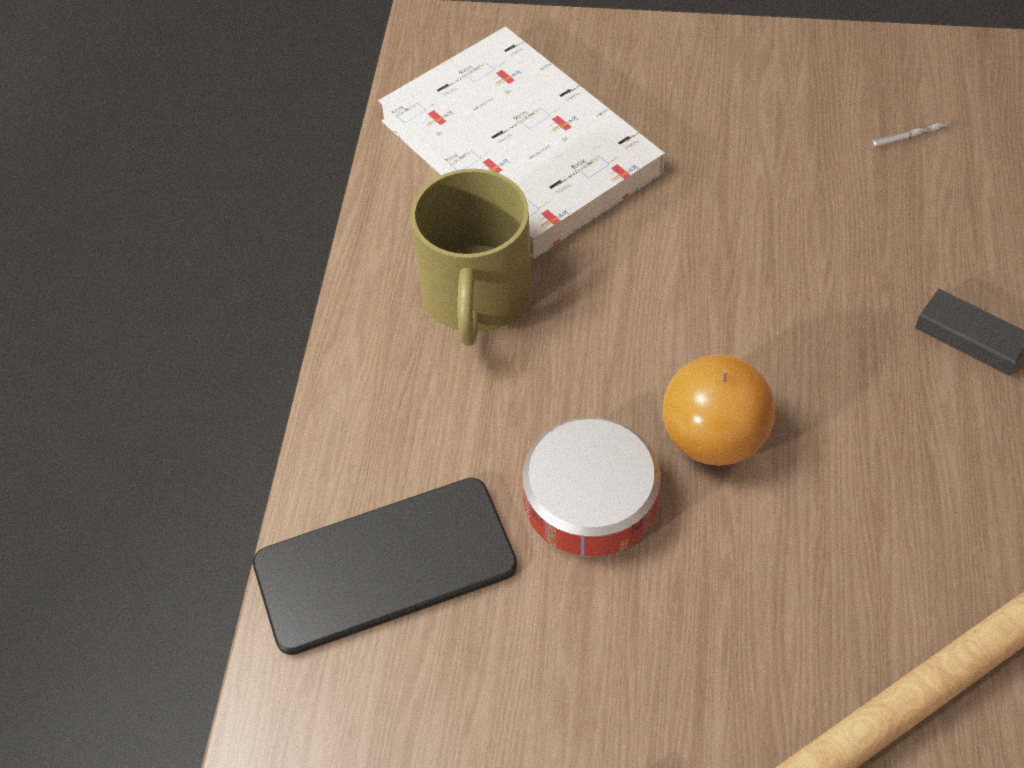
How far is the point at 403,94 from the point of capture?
1041 mm

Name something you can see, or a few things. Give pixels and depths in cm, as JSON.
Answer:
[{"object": "can", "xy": [591, 486], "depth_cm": 82.4}]

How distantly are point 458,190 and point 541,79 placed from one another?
0.168 meters

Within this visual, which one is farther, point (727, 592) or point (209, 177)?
point (209, 177)

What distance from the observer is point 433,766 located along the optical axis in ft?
2.508

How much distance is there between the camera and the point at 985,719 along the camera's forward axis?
2.522ft

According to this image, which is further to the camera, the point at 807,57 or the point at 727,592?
the point at 807,57

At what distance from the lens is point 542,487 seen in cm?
82.4

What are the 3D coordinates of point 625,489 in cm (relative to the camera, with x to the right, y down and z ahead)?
(6.9, 6.4, 82.2)

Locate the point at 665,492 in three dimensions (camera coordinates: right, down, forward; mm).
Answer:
(98, 69, 860)

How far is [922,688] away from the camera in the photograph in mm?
754

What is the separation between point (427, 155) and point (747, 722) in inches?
19.20

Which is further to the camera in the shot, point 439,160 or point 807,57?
point 807,57

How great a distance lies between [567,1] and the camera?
2.251 meters

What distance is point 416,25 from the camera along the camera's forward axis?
44.04 inches

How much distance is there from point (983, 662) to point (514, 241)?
38.1 centimetres

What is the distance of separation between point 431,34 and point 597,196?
241 mm

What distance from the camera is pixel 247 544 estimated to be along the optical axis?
5.554 ft
